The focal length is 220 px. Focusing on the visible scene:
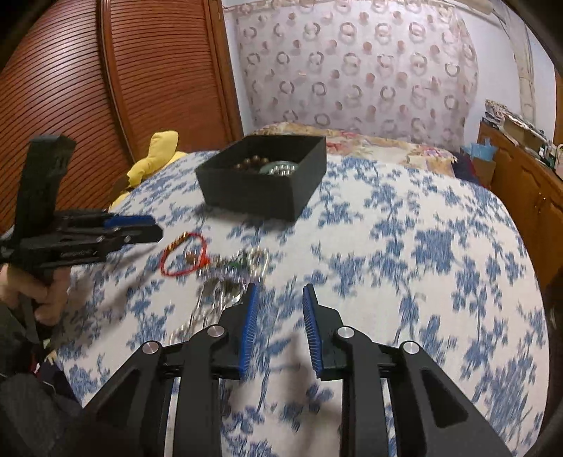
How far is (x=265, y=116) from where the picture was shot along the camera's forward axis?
6.802 feet

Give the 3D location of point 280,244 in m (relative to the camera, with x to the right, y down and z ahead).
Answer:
(0.000, 0.007, 0.208)

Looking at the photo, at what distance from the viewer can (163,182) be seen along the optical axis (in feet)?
1.223

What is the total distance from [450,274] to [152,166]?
779 mm

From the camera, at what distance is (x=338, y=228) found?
214 mm

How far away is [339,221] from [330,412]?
17.7 centimetres

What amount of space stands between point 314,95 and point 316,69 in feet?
0.918

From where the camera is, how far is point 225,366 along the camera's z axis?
6.2cm

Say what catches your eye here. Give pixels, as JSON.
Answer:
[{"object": "slatted wooden wall", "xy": [88, 88]}, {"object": "bracelet", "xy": [183, 255]}]

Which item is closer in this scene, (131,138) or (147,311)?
(147,311)

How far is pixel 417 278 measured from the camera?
0.156 metres

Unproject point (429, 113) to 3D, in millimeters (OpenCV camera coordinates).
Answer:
(1336, -1111, 1367)

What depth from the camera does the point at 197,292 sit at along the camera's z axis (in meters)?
0.177

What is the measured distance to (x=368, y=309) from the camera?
146mm

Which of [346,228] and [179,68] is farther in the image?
[179,68]

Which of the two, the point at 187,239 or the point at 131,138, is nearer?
the point at 187,239

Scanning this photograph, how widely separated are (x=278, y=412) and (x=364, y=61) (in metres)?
2.174

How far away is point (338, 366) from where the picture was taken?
6.5cm
